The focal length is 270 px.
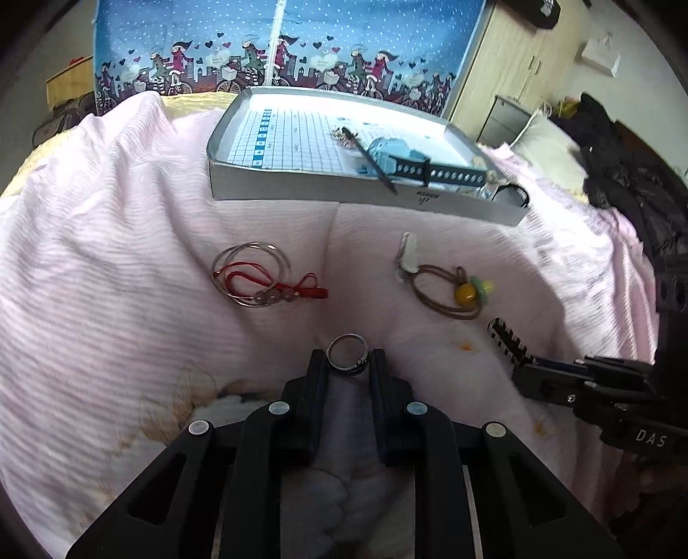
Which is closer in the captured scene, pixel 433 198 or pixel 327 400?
pixel 327 400

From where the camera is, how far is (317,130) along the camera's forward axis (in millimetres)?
283

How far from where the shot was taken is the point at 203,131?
0.215 metres

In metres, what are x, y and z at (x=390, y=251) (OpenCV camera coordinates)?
(0.033, -0.028, 0.189)

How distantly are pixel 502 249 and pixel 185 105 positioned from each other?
18.50 inches

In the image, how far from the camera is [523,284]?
0.675ft

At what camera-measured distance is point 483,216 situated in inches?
9.83

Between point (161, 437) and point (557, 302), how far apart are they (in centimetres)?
31.3

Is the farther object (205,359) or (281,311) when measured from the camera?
(281,311)

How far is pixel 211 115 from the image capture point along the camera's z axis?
0.738 feet

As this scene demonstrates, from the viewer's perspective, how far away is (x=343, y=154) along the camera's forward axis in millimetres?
260

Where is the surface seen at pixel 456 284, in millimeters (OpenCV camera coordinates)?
(83, -4, 185)

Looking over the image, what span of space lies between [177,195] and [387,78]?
97.9 cm

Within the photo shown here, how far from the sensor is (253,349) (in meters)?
0.120

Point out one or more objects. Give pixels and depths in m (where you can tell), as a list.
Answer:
- pale hair clip [409,256]: 0.188 m
- black-and-white toothed comb clip [505,338]: 0.137 m
- dark metal ring [347,355]
- shallow silver-grey tray [301,189]: 0.192 m
- thin black stick [370,159]: 0.207 m
- black perforated strap [409,166]: 0.196 m

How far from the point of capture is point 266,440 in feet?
0.205

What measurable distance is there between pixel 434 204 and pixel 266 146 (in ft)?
0.591

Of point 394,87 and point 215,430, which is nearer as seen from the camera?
point 215,430
